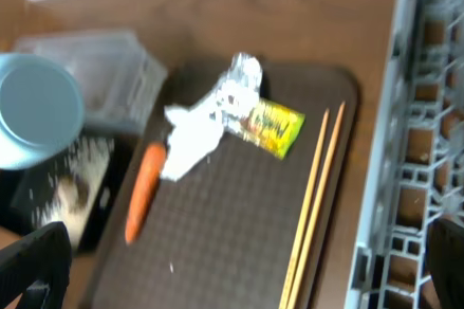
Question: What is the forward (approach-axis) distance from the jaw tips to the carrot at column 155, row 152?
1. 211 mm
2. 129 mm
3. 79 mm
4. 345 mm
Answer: 4

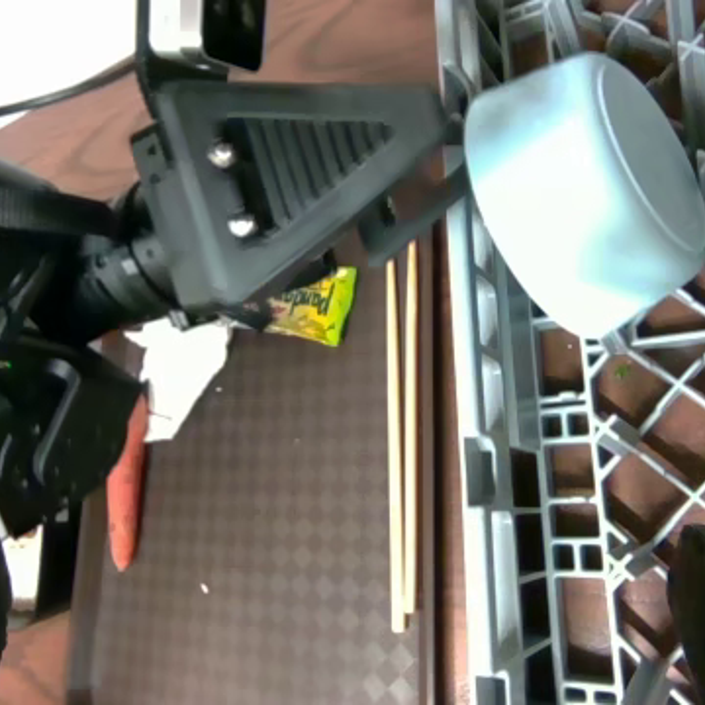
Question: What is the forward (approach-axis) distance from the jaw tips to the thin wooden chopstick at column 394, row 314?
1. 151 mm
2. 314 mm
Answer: 2

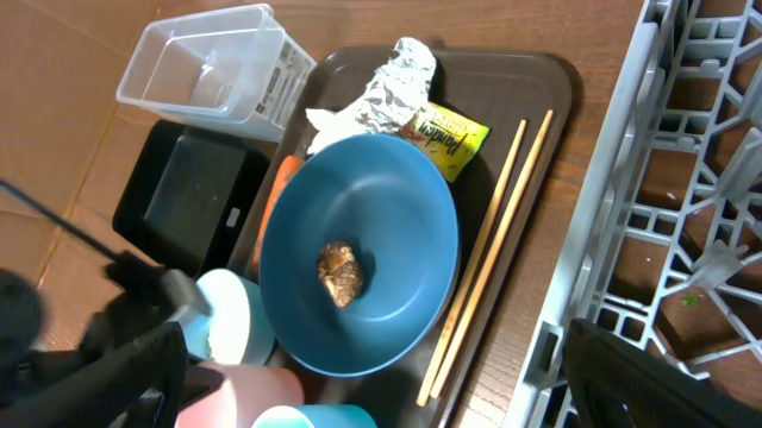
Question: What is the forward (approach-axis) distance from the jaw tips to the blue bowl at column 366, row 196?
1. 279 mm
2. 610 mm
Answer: 1

